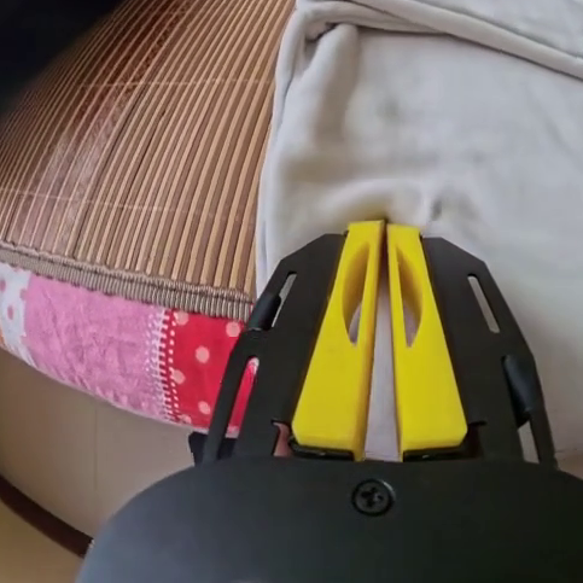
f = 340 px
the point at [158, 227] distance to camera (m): 0.232
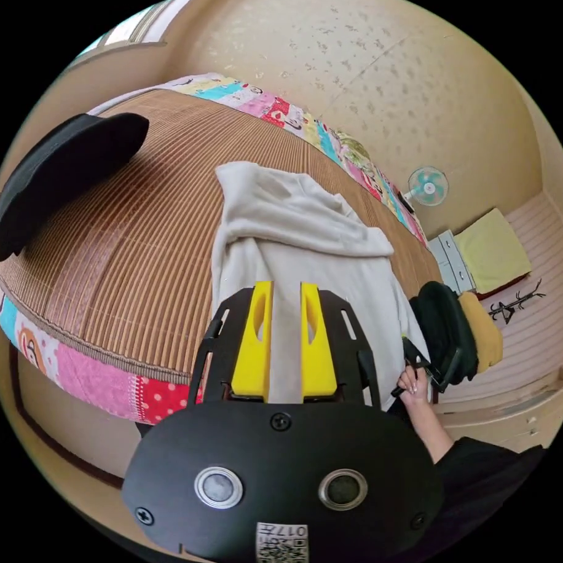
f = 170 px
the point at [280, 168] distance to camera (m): 0.488
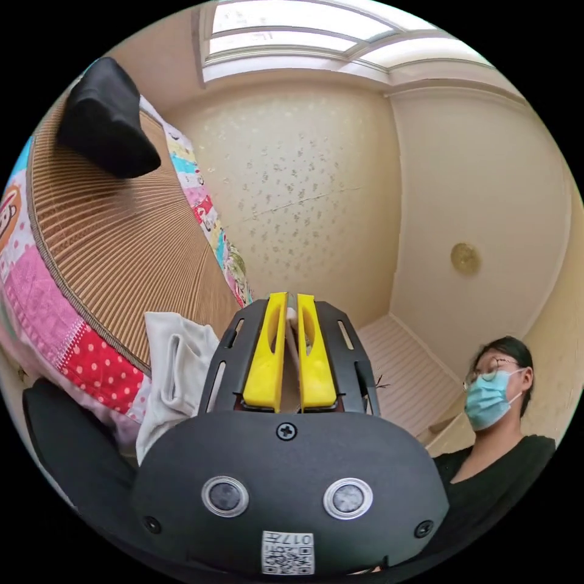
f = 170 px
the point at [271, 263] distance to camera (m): 2.335
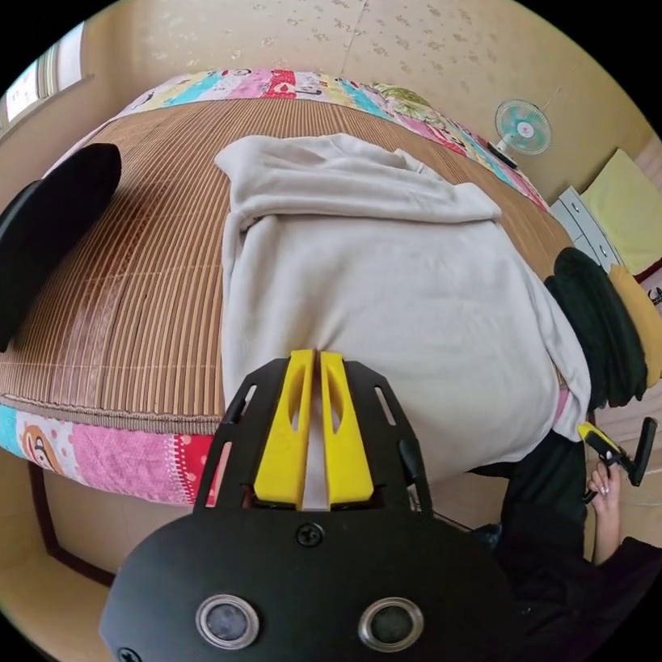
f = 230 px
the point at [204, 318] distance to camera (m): 0.214
